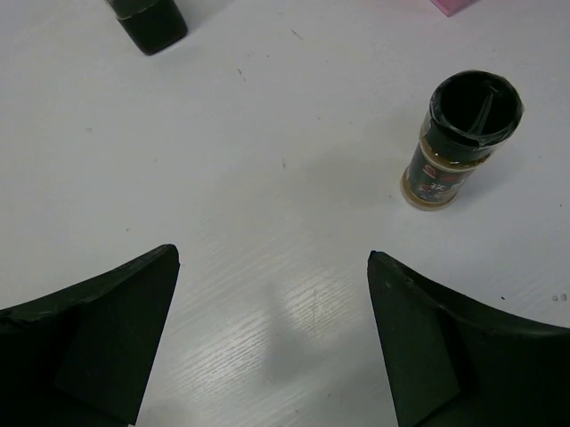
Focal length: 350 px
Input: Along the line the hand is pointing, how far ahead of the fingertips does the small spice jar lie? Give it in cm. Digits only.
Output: 5.2
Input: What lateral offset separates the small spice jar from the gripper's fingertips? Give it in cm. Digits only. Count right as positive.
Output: 8.7
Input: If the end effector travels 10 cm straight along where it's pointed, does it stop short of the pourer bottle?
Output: yes
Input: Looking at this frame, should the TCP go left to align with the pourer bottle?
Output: yes
